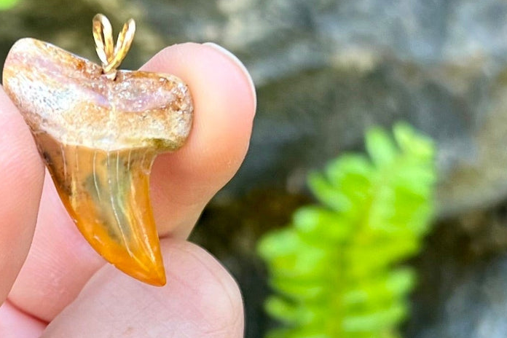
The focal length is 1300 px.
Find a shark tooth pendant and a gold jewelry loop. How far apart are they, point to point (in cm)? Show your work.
Shark tooth pendant: pixel (103, 139), depth ≈ 15.4 cm
Gold jewelry loop: pixel (111, 46), depth ≈ 16.5 cm
Gap in the image plane ≈ 1.2 cm
Depth gap = 16.5 - 15.4 = 1.1 cm
Distance = sqrt(gap in the image plane^2 + depth gap^2) = sqrt(1.2^2 + 1.1^2) = 1.6 cm
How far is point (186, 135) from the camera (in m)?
0.163
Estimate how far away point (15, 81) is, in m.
0.154
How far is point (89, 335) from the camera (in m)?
0.171
